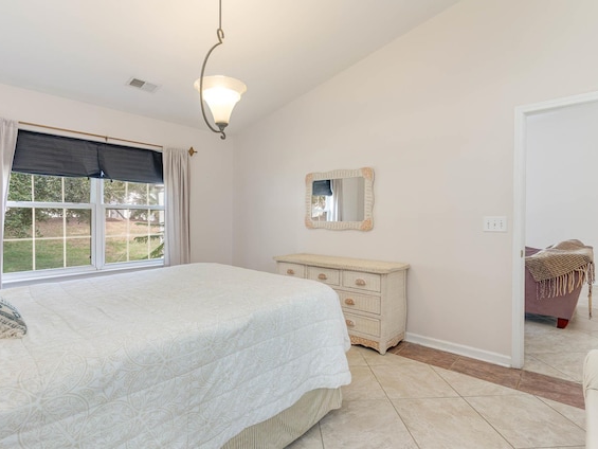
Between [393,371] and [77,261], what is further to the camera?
[77,261]

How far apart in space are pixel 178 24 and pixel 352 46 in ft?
4.93

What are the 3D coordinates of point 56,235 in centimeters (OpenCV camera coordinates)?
(-231, 11, 310)

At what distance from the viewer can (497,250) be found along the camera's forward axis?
2.45 metres

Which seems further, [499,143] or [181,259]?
[181,259]

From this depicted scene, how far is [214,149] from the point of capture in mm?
4237

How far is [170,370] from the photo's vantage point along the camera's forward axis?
3.46ft

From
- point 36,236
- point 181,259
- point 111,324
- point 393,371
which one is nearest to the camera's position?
point 111,324

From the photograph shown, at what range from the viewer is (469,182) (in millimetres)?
2581

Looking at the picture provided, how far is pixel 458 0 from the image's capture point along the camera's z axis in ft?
8.50

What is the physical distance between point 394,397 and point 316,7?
275cm

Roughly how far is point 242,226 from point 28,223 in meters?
2.21

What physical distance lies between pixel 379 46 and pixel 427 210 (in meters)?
1.60

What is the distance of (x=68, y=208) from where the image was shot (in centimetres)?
314

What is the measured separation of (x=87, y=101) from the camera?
121 inches

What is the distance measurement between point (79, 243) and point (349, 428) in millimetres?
3016

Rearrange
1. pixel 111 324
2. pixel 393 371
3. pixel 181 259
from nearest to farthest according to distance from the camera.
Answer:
1. pixel 111 324
2. pixel 393 371
3. pixel 181 259

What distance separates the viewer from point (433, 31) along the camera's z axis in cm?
275

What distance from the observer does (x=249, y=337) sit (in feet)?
4.27

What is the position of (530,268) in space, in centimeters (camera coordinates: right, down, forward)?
(230, 43, 320)

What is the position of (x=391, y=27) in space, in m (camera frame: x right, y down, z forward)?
(0.79, -1.70, 2.78)

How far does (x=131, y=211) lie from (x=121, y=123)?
3.04ft

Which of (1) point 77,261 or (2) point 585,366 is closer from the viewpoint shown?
(2) point 585,366
